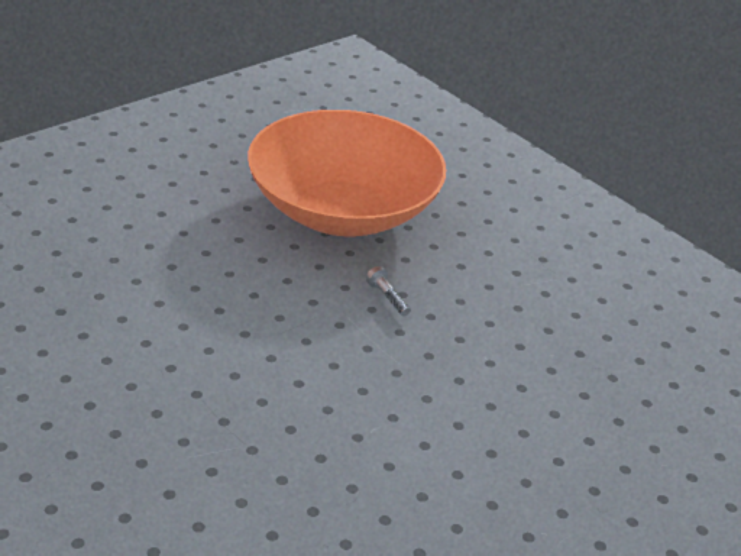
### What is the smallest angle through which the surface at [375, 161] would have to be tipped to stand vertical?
47 deg

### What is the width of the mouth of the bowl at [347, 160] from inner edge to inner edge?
8.9 cm

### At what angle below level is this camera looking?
38 deg

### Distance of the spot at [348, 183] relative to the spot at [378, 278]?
8.1 cm

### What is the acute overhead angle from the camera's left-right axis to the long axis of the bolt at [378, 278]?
61 deg

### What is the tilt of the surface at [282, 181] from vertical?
49 deg

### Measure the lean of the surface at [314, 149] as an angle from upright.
44 deg

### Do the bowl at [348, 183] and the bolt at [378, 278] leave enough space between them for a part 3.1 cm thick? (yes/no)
No

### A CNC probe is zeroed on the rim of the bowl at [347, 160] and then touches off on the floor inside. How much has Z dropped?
2.7 cm

